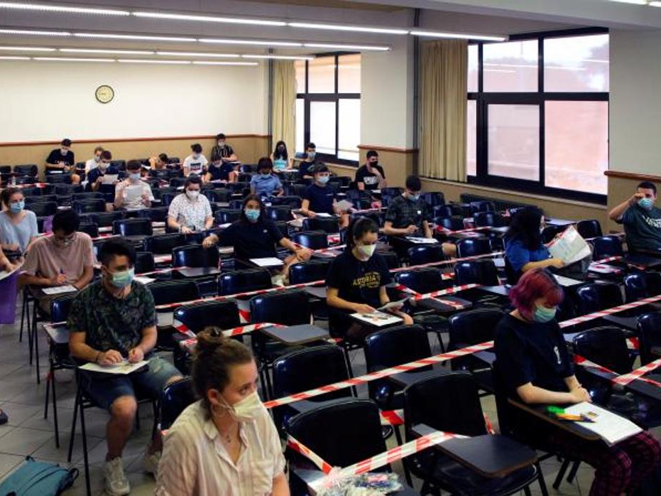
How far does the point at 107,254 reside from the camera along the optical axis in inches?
180

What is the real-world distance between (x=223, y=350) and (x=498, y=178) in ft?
37.2

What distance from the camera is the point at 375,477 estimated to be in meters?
3.31

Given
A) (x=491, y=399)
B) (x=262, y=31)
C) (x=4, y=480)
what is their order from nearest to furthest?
(x=4, y=480), (x=491, y=399), (x=262, y=31)

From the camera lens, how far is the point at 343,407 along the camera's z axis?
3.72m

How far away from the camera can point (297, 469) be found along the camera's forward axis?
3524 millimetres

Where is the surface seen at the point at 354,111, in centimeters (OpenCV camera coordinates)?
(53, -297, 1759)

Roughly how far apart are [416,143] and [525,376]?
449 inches

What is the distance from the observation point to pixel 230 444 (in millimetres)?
2794

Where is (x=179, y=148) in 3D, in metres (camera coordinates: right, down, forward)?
(-3.81, -2.51, 20.38)

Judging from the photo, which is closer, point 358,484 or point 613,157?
point 358,484

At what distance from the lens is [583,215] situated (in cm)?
1149

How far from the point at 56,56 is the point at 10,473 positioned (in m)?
14.1

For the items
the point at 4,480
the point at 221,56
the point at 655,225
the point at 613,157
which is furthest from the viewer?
the point at 221,56

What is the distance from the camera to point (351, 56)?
17.5 meters

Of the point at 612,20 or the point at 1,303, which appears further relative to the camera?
the point at 612,20

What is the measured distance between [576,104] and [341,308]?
24.5 feet

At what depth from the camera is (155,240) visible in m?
8.54

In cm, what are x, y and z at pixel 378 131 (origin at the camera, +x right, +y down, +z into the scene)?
(93, -228, 1586)

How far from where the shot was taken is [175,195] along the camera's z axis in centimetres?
1208

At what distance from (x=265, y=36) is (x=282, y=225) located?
18.9ft

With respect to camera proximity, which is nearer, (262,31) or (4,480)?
(4,480)

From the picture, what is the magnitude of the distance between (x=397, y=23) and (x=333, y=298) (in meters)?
9.91
